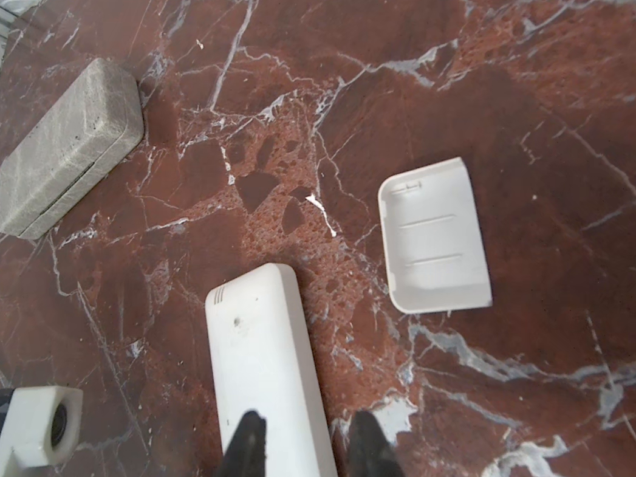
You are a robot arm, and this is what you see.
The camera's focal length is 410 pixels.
Okay, the surface at (382, 449) versus the grey case at (69, 150): which one's closer to the camera? Answer: the surface at (382, 449)
Estimate the distance from the camera to the surface at (537, 394). Answer: 152 mm
Find the depth of the surface at (406, 19). Answer: 201 mm
The surface at (314, 271) vs the surface at (420, 245), which is nearer the lens? Answer: the surface at (420, 245)
Checking: how far is the surface at (190, 402) from my camera right now? Answer: 237 mm
How far is the surface at (156, 329) from me, looking through this camera? Answer: 262 mm
